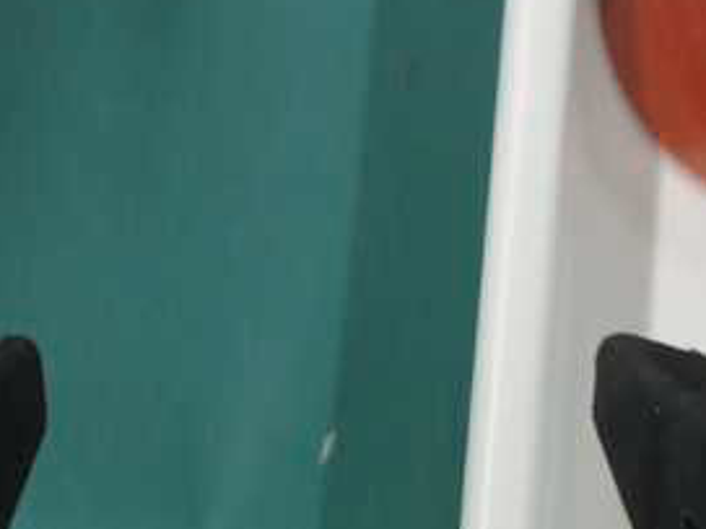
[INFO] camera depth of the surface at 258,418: 10.7 inches
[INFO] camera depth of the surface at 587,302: 11.3 inches
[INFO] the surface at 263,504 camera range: 10.6 inches
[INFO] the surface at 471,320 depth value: 11.2 inches
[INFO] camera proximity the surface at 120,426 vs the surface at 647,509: The surface at 647,509
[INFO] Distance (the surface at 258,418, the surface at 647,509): 5.4 inches
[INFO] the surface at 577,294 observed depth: 11.2 inches
